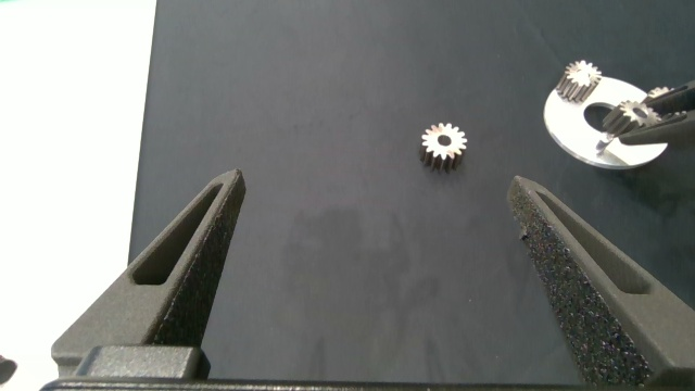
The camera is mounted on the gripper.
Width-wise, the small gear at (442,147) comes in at 48 mm.
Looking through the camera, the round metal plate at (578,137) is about 423 mm away.
